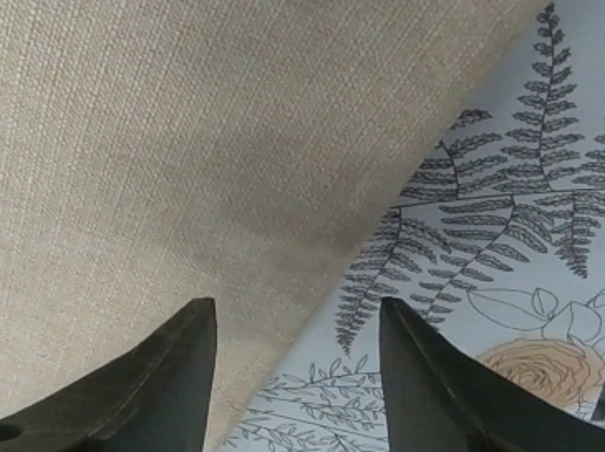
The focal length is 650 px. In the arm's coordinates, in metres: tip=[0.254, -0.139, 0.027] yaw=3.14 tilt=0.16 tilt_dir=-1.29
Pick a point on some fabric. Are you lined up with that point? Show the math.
Fabric: pixel (87, 63)
Where the gripper would land: (300, 259)
Gap right in the image ≈ -0.042 m
Gap up in the image ≈ 0.053 m
Image right, in the arm's axes = (cos(yaw), sin(yaw)) = (cos(3.14), sin(3.14)) = (-1.000, 0.002)
Image up, in the arm's axes = (-sin(yaw), cos(yaw)) = (-0.002, -1.000)
Move = gap right · image right + gap up · image up = -0.042 · (-1.000, 0.002) + 0.053 · (-0.002, -1.000) = (0.042, -0.053) m
Target = tip + move = (0.254, -0.139) + (0.042, -0.053) = (0.296, -0.192) m
Length of the move = √(0.042² + (-0.053)²) = 0.068 m
Lined up (within 0.02 m)? 0.068 ≥ 0.02, so no
